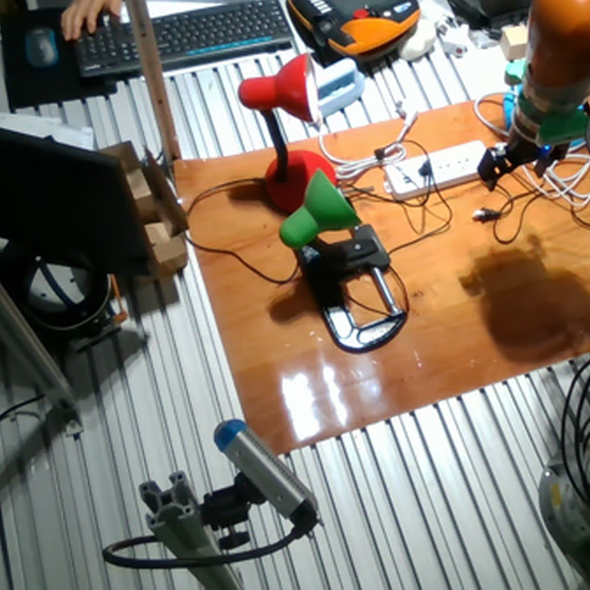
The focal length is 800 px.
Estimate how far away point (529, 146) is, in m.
1.196
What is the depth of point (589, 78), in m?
1.022
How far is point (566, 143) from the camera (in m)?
1.257
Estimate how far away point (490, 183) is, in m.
1.303
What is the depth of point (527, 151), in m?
1.207
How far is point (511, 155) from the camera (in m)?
1.236
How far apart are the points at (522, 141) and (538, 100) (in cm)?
10.6
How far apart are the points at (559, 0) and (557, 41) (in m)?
0.047
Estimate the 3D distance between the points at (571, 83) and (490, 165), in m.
0.235
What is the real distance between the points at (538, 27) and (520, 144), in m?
0.237
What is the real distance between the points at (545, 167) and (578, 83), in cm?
29.0
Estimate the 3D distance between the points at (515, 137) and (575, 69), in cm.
21.5
